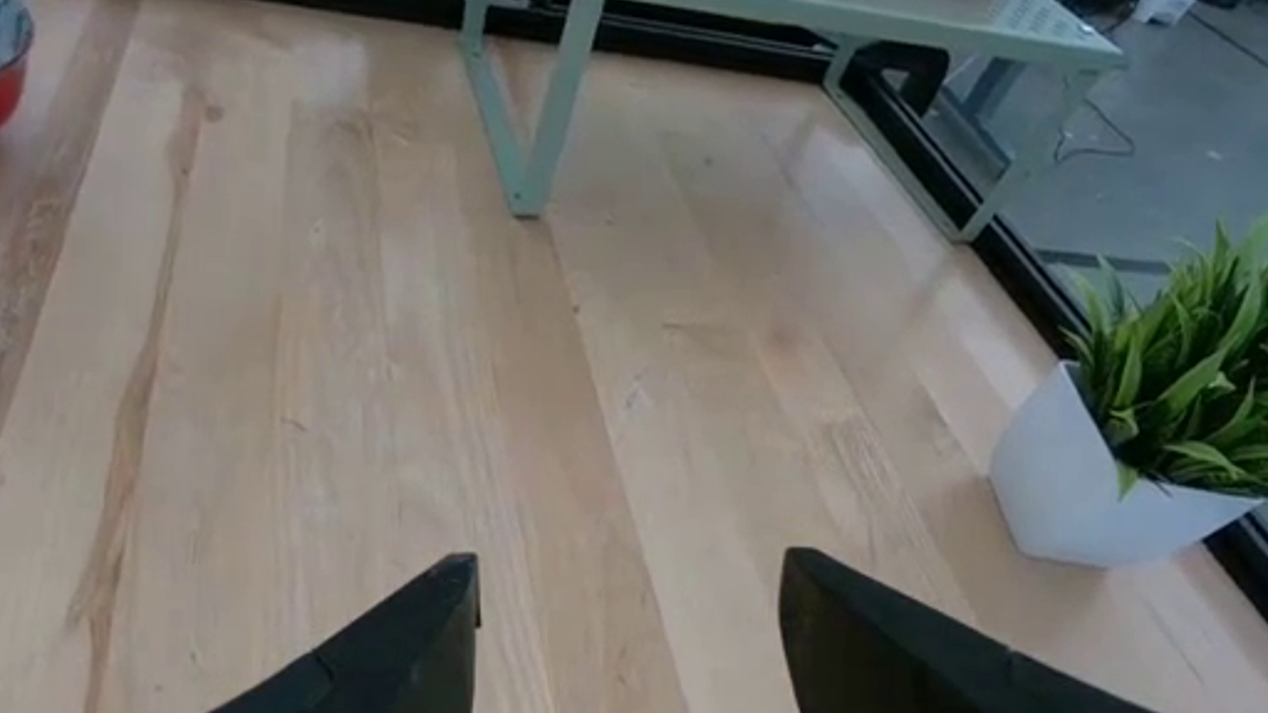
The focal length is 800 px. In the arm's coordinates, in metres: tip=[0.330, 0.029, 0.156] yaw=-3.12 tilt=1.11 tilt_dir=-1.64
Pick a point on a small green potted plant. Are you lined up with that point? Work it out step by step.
Small green potted plant: at (1172, 429)
Going straight down, the gripper lands: below the image
Gap right in the image ≈ 0.234 m
Gap up in the image ≈ 0.138 m
Image right, in the arm's axes = (cos(yaw), sin(yaw)) = (cos(-3.12), sin(-3.12)) = (-1.000, -0.022)
Image up, in the arm's axes = (-sin(yaw), cos(yaw)) = (0.022, -1.000)
Move = gap right × image right + gap up × image up = 0.234 × (-1.000, -0.022) + 0.138 × (0.022, -1.000) = (-0.231, -0.143) m
Target = tip + move = (0.330, 0.029) + (-0.231, -0.143) = (0.099, -0.114) m
Distance to move = √((-0.231)² + (-0.143)²) = 0.272 m
Lined up (within 0.02 m)? 0.272 ≥ 0.02, so no
